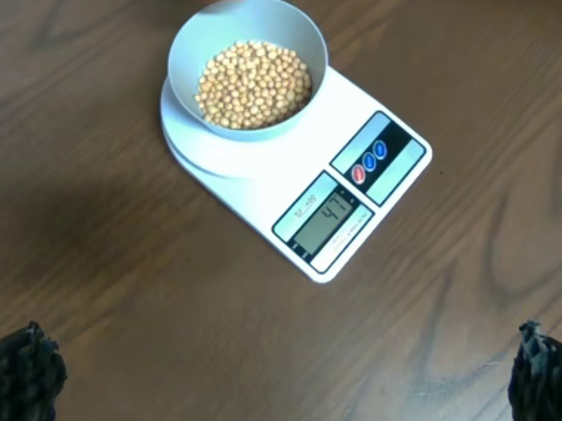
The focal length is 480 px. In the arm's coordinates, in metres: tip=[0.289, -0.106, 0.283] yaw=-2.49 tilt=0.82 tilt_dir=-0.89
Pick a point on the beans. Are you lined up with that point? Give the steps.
Beans: at (252, 84)
Where the gripper would land, going straight down: (296, 371)
Gap right in the picture ≈ -0.037 m
Gap up in the picture ≈ 0.221 m
Picture right, in the arm's axes = (cos(yaw), sin(yaw)) = (cos(-2.49), sin(-2.49)) = (-0.795, -0.606)
Picture up, in the arm's axes = (-sin(yaw), cos(yaw)) = (0.606, -0.795)
Move = gap right * picture right + gap up * picture up = -0.037 * (-0.795, -0.606) + 0.221 * (0.606, -0.795) = (0.163, -0.153) m
New position = tip + move = (0.289, -0.106) + (0.163, -0.153) = (0.452, -0.259) m
Distance to move = sqrt(0.163^2 + (-0.153)^2) = 0.224 m
Lined up (within 0.02 m)? 0.224 >= 0.02, so no
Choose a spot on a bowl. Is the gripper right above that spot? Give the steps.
Bowl: at (293, 30)
Where the gripper would land, going straight down: (296, 371)
Gap right in the picture ≈ -0.003 m
Gap up in the picture ≈ 0.260 m
Picture right, in the arm's axes = (cos(yaw), sin(yaw)) = (cos(-2.49), sin(-2.49)) = (-0.795, -0.606)
Picture up, in the arm's axes = (-sin(yaw), cos(yaw)) = (0.606, -0.795)
Move = gap right * picture right + gap up * picture up = -0.003 * (-0.795, -0.606) + 0.260 * (0.606, -0.795) = (0.160, -0.205) m
New position = tip + move = (0.289, -0.106) + (0.160, -0.205) = (0.449, -0.311) m
Distance to move = sqrt(0.160^2 + (-0.205)^2) = 0.260 m
Lined up (within 0.02 m)? 0.260 >= 0.02, so no
